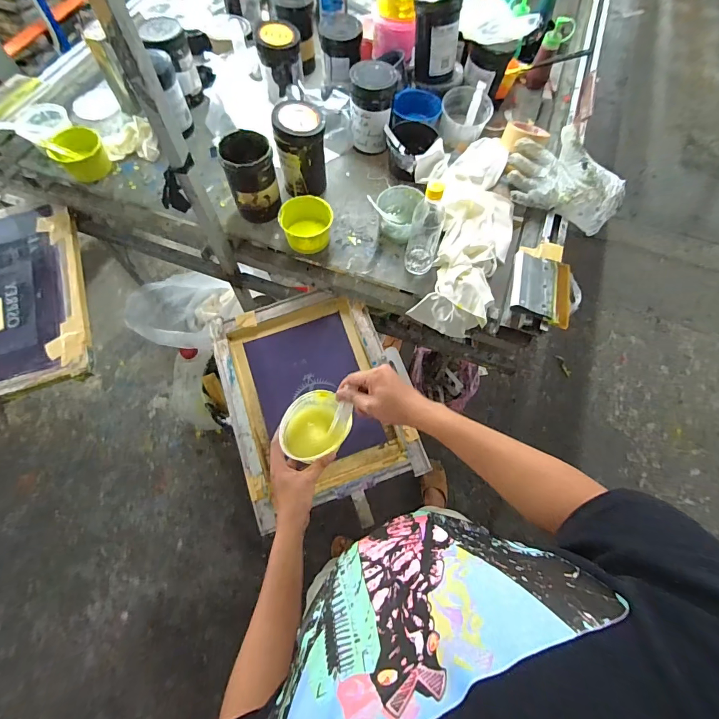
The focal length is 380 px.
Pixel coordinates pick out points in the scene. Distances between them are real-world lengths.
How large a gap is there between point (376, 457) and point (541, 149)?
80.6cm

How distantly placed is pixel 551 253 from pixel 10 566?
82.42 inches

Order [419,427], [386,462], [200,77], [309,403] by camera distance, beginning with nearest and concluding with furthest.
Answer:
[419,427] < [309,403] < [386,462] < [200,77]

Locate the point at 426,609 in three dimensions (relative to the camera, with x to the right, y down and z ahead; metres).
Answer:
(0.054, 0.201, 0.301)

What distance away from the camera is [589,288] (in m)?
2.030

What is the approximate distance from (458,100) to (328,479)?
1031 millimetres

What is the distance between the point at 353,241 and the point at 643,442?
1500 mm

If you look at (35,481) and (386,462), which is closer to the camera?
(386,462)

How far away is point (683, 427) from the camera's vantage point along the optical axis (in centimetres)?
160.4

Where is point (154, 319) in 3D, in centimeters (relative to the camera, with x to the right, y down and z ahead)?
(-78.1, -15.1, 143.5)

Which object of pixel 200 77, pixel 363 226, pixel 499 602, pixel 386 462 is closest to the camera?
pixel 499 602

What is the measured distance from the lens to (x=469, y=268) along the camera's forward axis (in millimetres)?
809

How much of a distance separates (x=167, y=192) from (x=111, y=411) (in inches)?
50.73

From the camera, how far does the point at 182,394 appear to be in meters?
1.295

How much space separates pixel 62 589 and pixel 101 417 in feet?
2.100

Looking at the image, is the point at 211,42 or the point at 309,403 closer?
the point at 309,403

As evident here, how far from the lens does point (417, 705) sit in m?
0.236

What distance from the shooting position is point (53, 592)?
135.2 cm

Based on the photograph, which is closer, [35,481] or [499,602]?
[499,602]

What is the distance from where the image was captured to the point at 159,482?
1.499 m

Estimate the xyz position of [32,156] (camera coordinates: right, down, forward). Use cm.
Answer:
(-84.7, -52.6, 97.9)

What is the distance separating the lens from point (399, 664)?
0.277 metres

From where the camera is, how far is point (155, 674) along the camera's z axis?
127.9 cm
